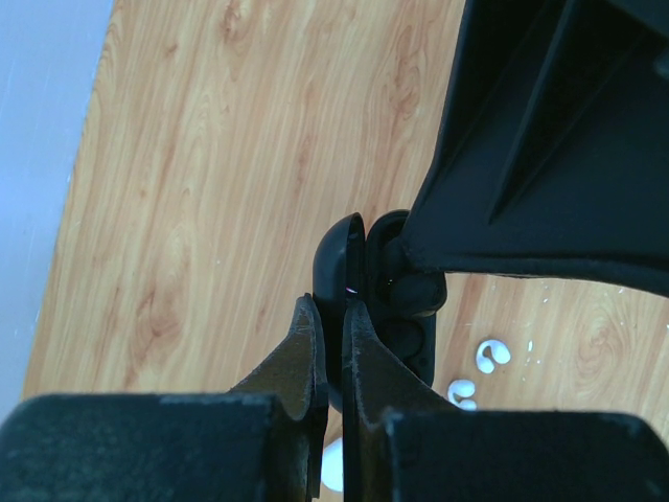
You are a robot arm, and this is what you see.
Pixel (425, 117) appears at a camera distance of 38.8 centimetres.
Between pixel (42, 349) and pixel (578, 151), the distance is 57.3 centimetres.
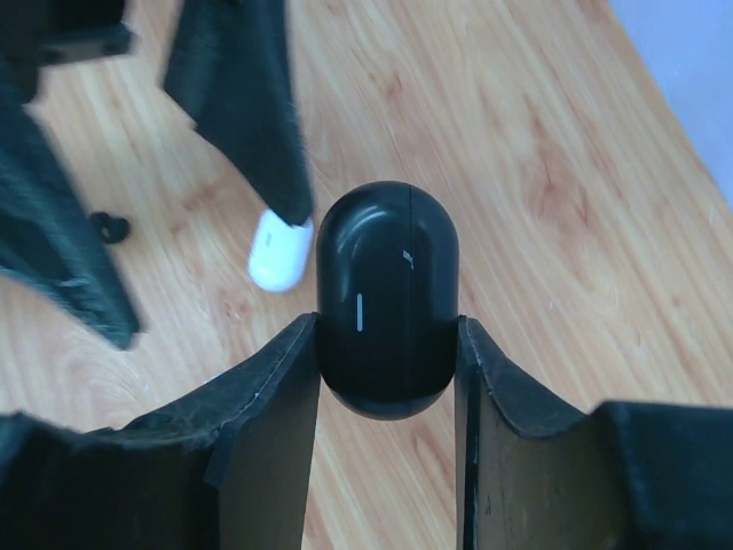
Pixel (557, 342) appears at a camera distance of 38.3 centimetres.
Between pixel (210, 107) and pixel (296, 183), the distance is 4.1 centimetres.
